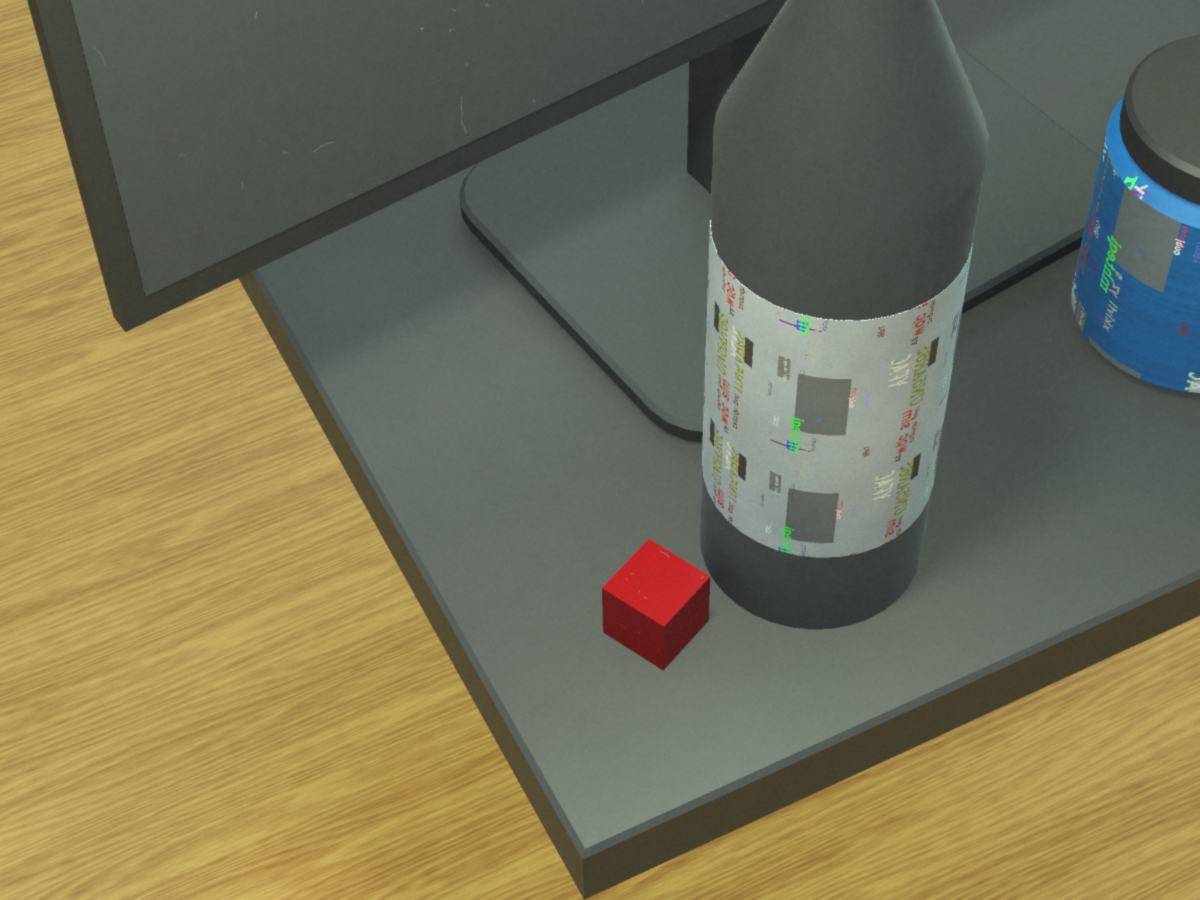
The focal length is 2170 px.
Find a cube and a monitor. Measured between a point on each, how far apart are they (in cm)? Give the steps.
Cube: pixel (655, 604), depth ≈ 69.7 cm
Monitor: pixel (439, 91), depth ≈ 68.5 cm
Difference in the image plane ≈ 17.7 cm
Depth difference = 69.7 − 68.5 = 1.2 cm
Straight-line distance = √(difference in the image plane² + depth difference²) = √(17.7² + 1.2²) = 17.7 cm
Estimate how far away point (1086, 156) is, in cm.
85.0
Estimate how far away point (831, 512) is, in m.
0.672
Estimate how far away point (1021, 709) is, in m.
1.564
